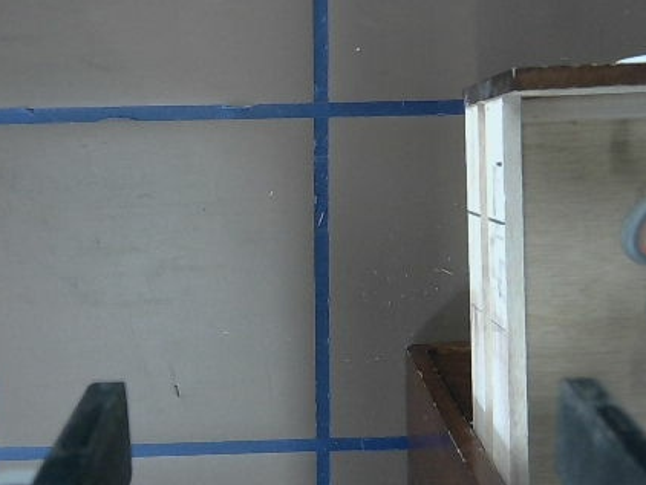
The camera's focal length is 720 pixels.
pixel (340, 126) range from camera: 46.9 centimetres
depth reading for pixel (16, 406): 49.5 centimetres
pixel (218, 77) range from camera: 45.7 centimetres
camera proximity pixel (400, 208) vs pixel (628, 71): Pixel (628, 71)
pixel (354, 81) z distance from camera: 46.3 centimetres
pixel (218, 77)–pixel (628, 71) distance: 25.4 centimetres
